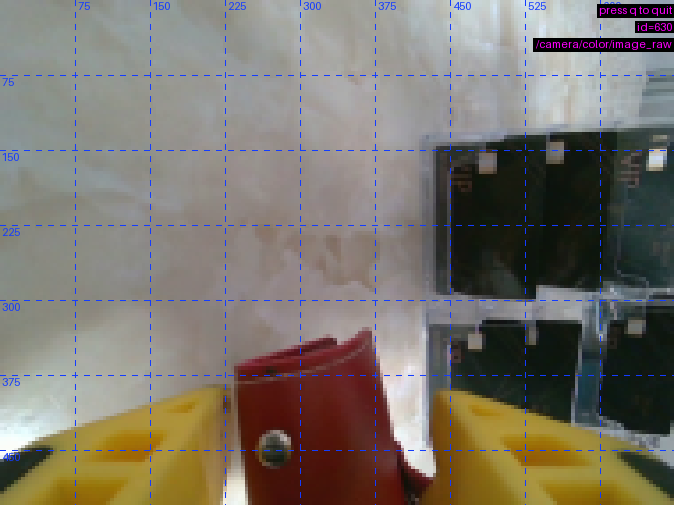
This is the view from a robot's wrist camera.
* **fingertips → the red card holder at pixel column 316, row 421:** 0.5 cm
